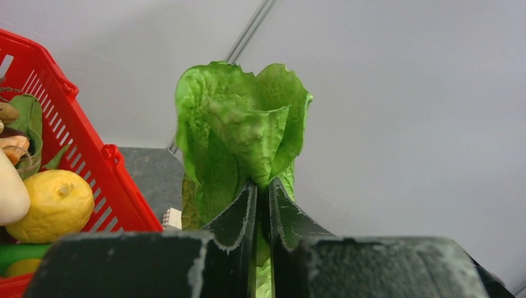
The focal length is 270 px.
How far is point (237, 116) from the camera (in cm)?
11.8
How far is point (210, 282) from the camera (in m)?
0.033
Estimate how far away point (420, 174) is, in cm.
70.6
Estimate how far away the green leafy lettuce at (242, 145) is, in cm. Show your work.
Physical span ≈ 6.1 cm
Edge pixels: (177, 145), (302, 145)
Span in pixels = 302 - 177 = 125 px
Distance from the camera = focal length * physical span / span in pixels = 270 * 6.1 / 125 = 13.2 cm
